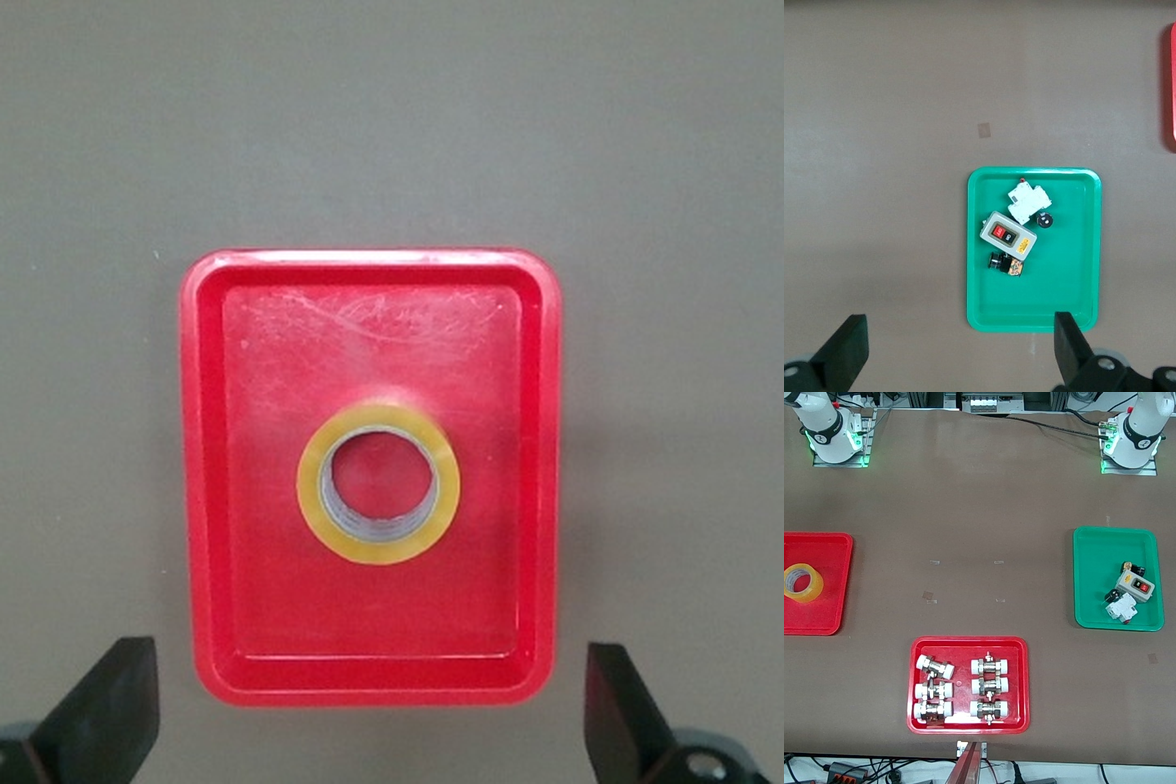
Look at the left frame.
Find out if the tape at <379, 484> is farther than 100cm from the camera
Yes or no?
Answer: no
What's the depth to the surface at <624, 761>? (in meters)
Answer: 0.116
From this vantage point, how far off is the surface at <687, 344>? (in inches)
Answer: 20.7
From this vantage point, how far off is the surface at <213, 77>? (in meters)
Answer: 0.519
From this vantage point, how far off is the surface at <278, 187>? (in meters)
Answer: 0.526
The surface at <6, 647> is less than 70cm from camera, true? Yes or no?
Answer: yes
